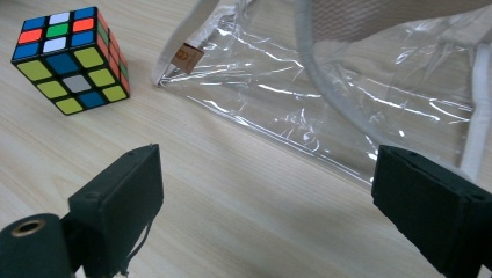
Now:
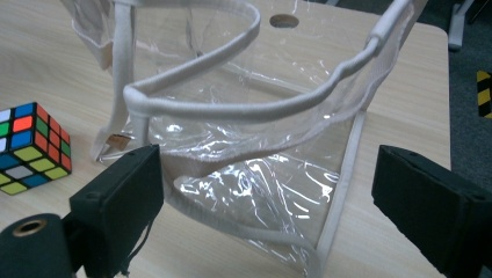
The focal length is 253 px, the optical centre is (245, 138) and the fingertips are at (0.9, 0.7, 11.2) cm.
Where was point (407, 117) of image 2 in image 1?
out of view
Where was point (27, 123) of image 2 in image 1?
[88, 24]
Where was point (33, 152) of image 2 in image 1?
[94, 56]
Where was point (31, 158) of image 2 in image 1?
[91, 65]
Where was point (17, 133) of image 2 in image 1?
[78, 33]
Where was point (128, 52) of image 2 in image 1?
out of view
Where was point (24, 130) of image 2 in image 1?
[86, 30]
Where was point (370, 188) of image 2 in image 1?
out of view
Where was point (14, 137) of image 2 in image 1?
[75, 36]
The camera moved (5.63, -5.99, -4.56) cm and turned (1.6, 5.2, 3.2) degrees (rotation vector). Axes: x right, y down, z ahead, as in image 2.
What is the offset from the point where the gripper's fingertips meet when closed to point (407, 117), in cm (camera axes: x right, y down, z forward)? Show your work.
In image 1: out of view, so can't triangulate
Depth by eye ≈ 29.7 cm
Right of the camera ≈ 19.2 cm
Down from the camera ≈ -2.5 cm
From the fingertips = (right, down, depth) − fingertips = (19.2, -2.5, 29.7) − (0.9, 0.7, 11.2) = (18.3, -3.2, 18.5) cm
Between the fingers? no
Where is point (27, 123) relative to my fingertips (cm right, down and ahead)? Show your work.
In image 1: (88, 24)
Lens distortion: small
With the camera's turn undone = (88, 24) rotated by (-1.6, -5.2, -3.2) degrees = (50, 35)
Disparity in y = 35 − 123 = -88 px
Pixels from centre = 35 − 138 = -103 px
Depth = (focal length × move down − pixels from centre × move ahead) ÷ disparity = (253 × (-5.99) − (-103) × (-4.56)) ÷ (-88) = (-1515.47 − 469.68) ÷ (-88) = -1985.15 ÷ (-88) = 22.6 cm
Right of the camera ≈ -19.7 cm
Down from the camera ≈ -1.4 cm
From the fingertips = (right, down, depth) − fingertips = (-19.7, -1.4, 22.6) − (0.9, 0.7, 11.2) = (-20.6, -2.1, 11.4) cm
Between the fingers? no
